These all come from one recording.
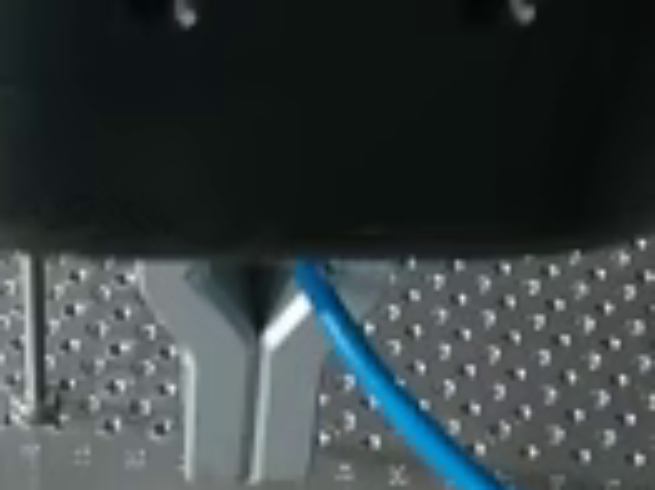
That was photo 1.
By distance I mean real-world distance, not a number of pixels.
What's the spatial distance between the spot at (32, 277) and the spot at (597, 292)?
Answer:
About 25.2 cm apart.
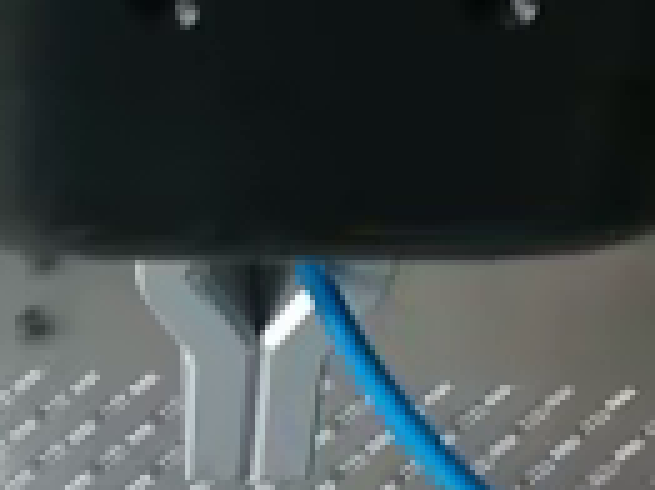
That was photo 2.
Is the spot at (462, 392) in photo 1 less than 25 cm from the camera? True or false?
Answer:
False.
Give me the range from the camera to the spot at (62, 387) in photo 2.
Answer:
About 51.5 cm from the camera.
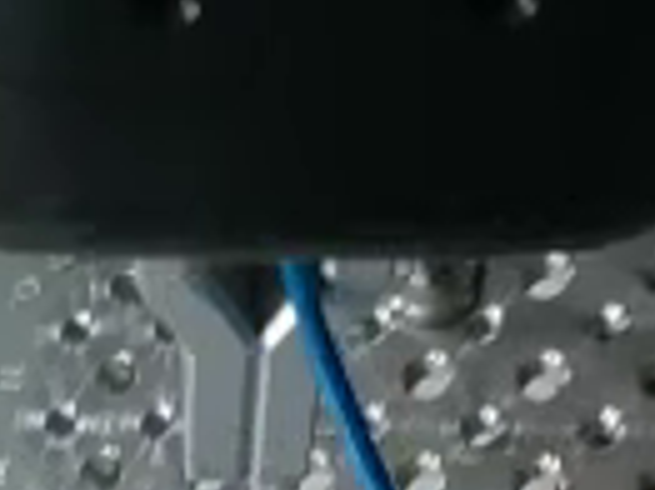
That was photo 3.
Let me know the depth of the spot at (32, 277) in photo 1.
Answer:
Estimated at 53.8 cm.
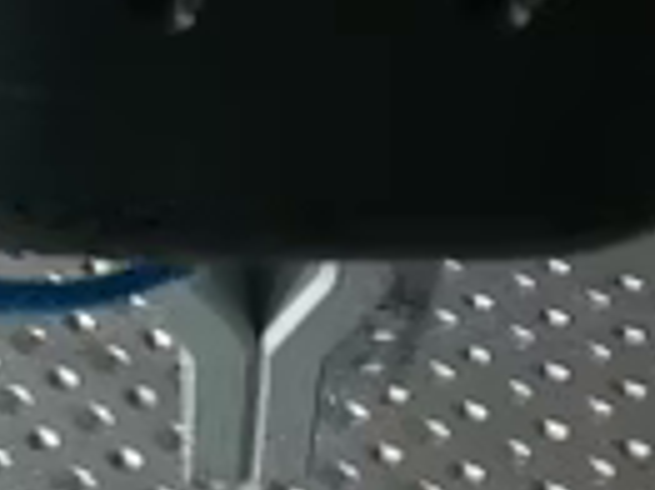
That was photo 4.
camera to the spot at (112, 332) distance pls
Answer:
Depth: 37.8 cm.
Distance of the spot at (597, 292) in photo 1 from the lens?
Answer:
Looks like 66.3 cm.
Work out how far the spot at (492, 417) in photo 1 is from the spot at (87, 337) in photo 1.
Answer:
Around 16.4 cm.
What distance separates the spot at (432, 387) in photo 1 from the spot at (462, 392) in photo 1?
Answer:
They're about 1.2 cm apart.
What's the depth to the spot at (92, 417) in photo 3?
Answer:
Approximately 28.8 cm.
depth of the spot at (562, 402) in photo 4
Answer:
Looks like 39.0 cm.
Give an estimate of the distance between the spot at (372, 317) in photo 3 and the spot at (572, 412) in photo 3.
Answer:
The distance is about 4.1 cm.
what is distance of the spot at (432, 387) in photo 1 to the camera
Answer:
It's about 61.3 cm away.
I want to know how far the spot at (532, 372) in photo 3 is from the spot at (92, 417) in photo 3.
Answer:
It comes to 8.3 cm.
